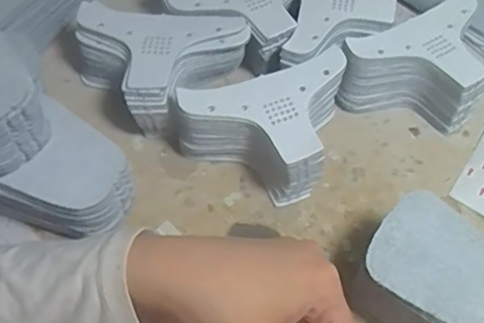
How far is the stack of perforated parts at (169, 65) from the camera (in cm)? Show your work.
Edges: (74, 35), (250, 35)
Physical size ≈ 13.5 cm
Size in the image = 250 − 74 = 176 px
Focal length ≈ 540 px
Depth = focal length × physical size ÷ size in the image = 540 × 13.5 ÷ 176 = 41.4 cm
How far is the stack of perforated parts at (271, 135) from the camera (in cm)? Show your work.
Edges: (176, 112), (334, 112)
Physical size ≈ 11.1 cm
Size in the image = 334 − 176 = 158 px
Depth = focal length × physical size ÷ size in the image = 540 × 11.1 ÷ 158 = 37.9 cm
